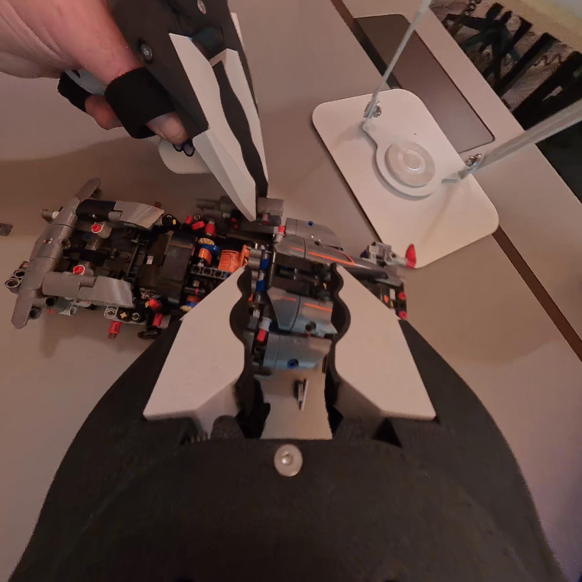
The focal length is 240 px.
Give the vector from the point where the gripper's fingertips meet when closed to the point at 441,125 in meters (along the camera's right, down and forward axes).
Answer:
(0.202, -0.208, 0.177)

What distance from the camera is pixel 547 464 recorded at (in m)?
0.226

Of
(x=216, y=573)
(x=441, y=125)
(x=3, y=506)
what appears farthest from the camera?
(x=441, y=125)

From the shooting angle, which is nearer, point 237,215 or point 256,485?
point 256,485

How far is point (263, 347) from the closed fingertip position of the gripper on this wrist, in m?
0.057

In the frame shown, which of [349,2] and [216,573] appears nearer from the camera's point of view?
[216,573]

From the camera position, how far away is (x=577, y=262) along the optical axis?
0.307 m

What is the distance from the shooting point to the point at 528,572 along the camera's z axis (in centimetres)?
3.9

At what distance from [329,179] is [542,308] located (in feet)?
0.926

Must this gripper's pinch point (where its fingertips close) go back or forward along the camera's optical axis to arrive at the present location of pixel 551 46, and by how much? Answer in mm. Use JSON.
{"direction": "forward", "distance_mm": 1184}

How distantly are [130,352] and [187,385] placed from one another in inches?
6.09

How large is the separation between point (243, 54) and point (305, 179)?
0.374 ft

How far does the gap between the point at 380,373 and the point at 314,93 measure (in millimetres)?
352

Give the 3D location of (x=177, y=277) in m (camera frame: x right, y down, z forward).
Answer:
(-0.076, -0.009, 0.164)

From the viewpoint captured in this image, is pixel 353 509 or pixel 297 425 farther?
pixel 297 425

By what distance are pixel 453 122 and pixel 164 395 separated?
45.4 centimetres

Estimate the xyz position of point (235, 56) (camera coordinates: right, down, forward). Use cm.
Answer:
(-3.7, -15.7, 16.4)

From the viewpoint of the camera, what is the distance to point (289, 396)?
0.661ft

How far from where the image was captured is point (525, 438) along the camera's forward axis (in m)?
0.229

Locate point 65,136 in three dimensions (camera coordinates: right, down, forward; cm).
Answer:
(-20.7, -14.2, 22.5)

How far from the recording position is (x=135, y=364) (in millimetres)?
74

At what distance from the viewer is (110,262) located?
0.560 feet

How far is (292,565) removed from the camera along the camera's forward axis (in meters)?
0.038

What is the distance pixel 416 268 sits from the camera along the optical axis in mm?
259

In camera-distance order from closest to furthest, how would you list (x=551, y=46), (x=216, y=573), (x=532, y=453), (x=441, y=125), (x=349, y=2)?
(x=216, y=573), (x=532, y=453), (x=441, y=125), (x=349, y=2), (x=551, y=46)

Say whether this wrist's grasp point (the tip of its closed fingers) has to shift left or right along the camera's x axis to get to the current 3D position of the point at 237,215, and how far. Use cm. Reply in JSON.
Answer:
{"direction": "left", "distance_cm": 4.2}

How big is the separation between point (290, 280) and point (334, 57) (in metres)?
0.353
